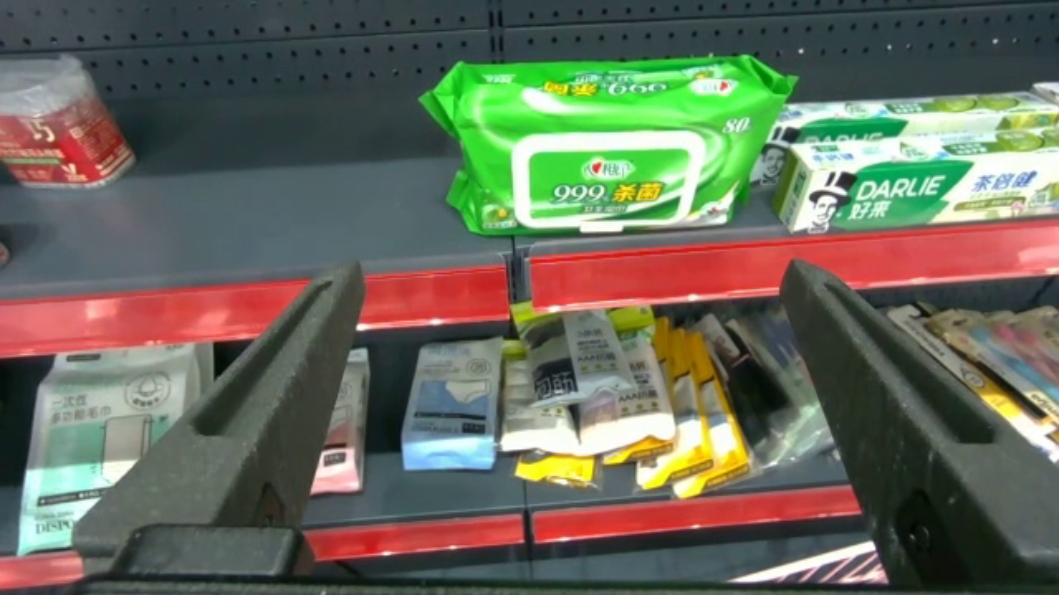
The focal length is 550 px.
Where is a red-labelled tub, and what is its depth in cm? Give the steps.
Location: (60, 123)
Edge pixels: (67, 55), (67, 185)
Apparent size = 185 − 55 = 130 px
Actual size ≈ 9.6 cm
Depth = focal length × actual size / apparent size = 550 × 9.6 / 130 = 40.6 cm
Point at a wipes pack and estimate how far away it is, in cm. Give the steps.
Location: (604, 141)
Edge pixels: (462, 150), (763, 141)
Apparent size = √((763 − 462)² + (150 − 141)²) = 301 px
Actual size ≈ 15.4 cm
Depth = focal length × actual size / apparent size = 550 × 15.4 / 301 = 28.1 cm
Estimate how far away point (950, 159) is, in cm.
29.1
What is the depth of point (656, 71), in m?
0.292
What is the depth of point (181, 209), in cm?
39.5
